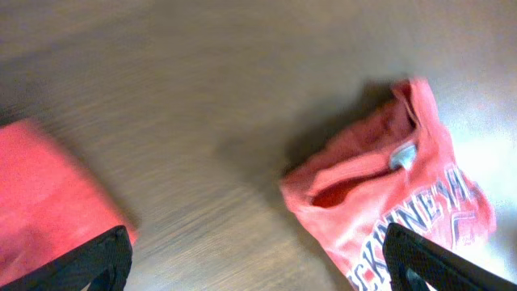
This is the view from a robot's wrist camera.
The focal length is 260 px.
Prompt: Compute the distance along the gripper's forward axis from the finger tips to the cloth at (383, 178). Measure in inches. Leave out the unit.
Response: 5.9

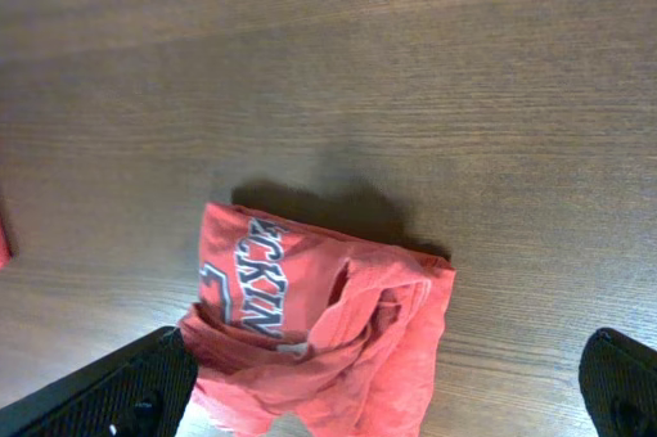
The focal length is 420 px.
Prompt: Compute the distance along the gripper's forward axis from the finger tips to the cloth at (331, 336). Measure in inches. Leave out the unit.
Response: 5.7

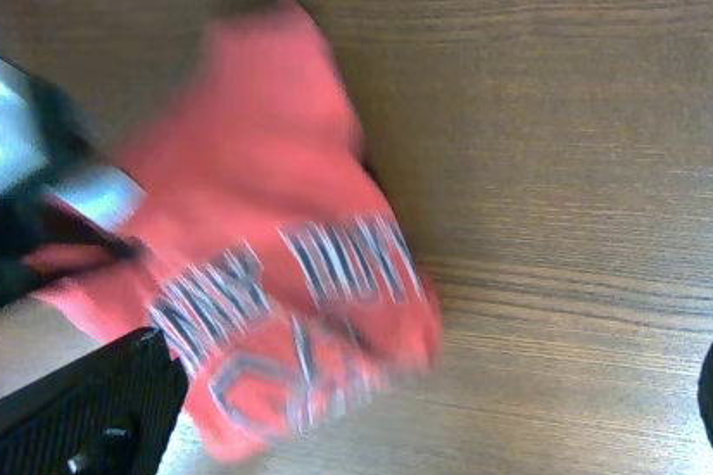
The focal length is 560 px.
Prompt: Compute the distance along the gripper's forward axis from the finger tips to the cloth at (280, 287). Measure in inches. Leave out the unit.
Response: 7.7

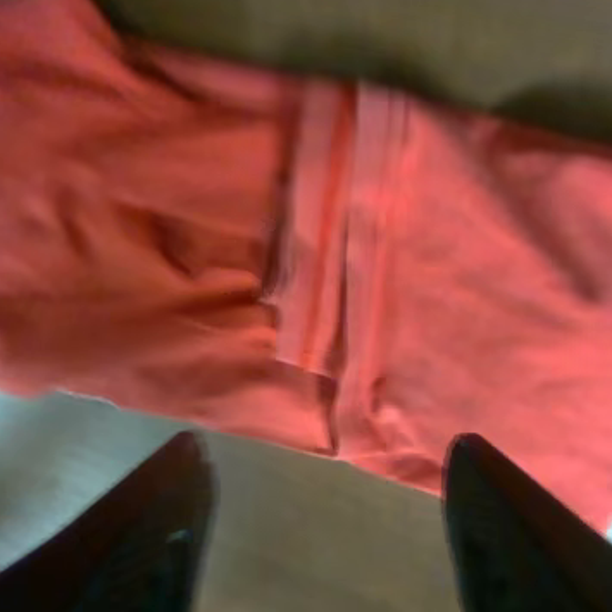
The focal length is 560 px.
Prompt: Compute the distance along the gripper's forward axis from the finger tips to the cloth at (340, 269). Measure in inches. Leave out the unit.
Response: 5.3

